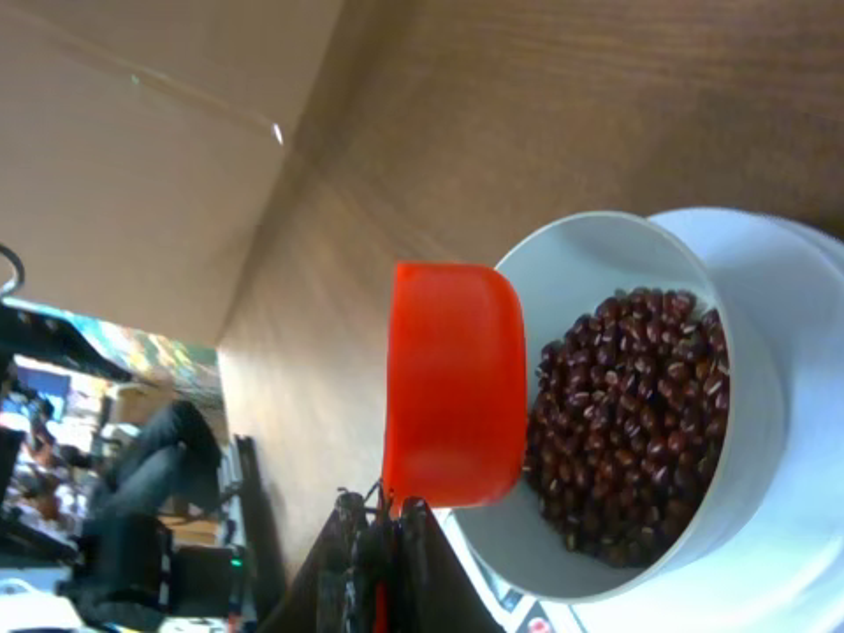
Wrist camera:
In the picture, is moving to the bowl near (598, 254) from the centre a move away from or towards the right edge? Towards.
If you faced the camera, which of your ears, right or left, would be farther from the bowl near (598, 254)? Right.
